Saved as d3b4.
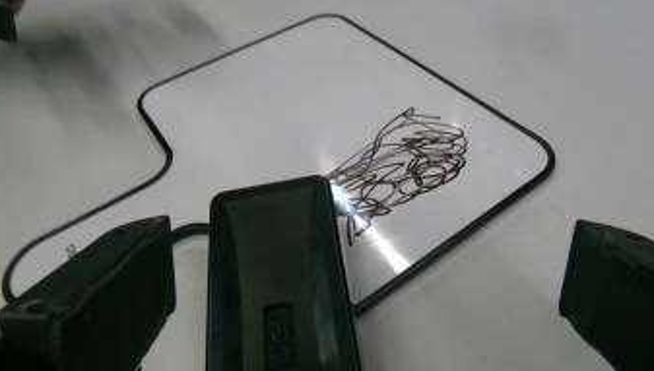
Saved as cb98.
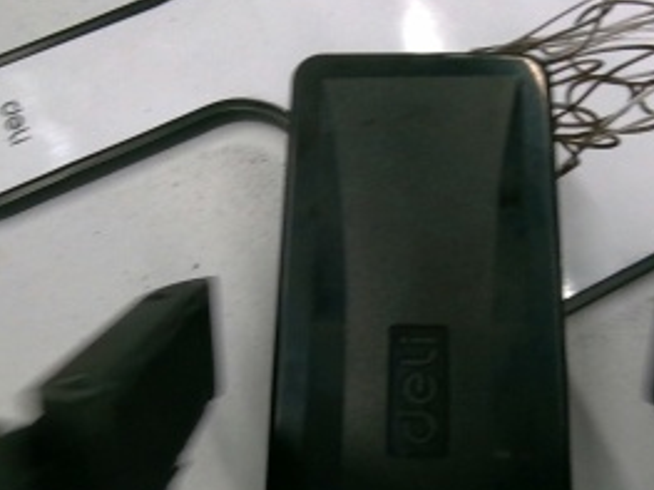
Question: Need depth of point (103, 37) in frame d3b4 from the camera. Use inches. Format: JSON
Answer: {"answer_in": 13.4}

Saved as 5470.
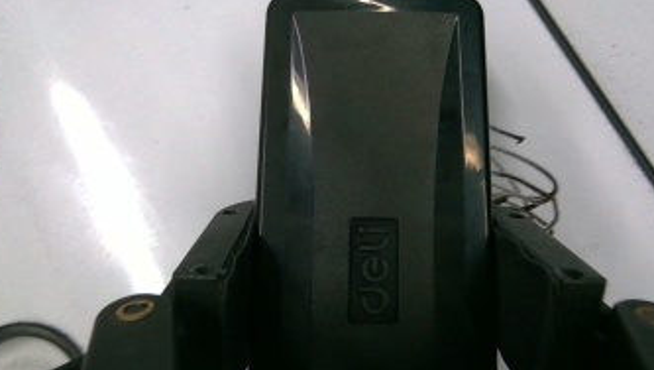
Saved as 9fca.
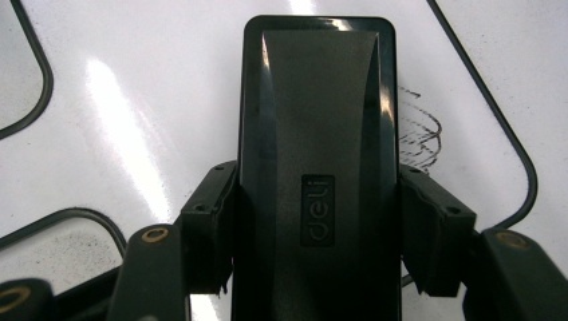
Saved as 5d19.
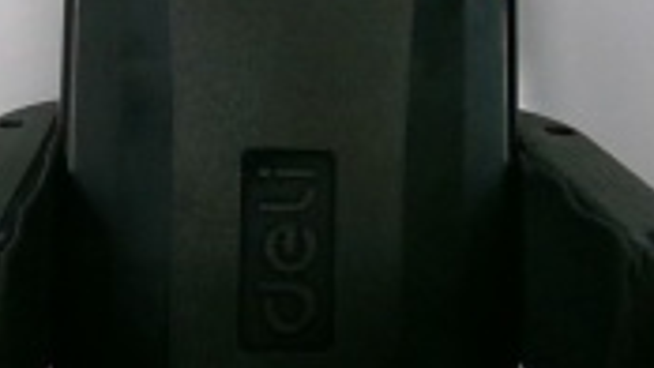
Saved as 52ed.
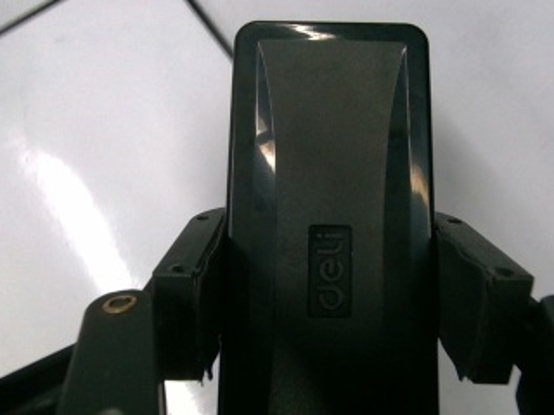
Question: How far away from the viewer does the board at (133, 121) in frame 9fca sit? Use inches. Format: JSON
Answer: {"answer_in": 4.6}

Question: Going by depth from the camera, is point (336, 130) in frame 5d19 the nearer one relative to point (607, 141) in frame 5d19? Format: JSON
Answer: {"answer": true}

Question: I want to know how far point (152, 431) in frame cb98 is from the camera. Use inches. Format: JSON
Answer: {"answer_in": 2.8}

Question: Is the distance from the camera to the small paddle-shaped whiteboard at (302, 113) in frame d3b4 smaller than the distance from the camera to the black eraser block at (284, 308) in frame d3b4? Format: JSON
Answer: {"answer": false}

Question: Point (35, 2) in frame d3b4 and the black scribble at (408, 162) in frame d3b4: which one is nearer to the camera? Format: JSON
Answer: {"answer": "black scribble at (408, 162) in frame d3b4"}

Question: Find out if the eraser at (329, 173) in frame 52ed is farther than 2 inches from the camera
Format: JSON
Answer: {"answer": true}

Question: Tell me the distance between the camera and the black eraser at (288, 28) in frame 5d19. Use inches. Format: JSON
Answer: {"answer_in": 3.0}

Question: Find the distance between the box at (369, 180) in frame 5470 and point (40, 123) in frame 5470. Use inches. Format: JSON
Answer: {"answer_in": 4.0}

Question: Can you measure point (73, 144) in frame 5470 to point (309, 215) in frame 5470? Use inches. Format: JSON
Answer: {"answer_in": 3.3}

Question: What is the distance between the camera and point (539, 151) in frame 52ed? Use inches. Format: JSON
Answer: {"answer_in": 5.7}

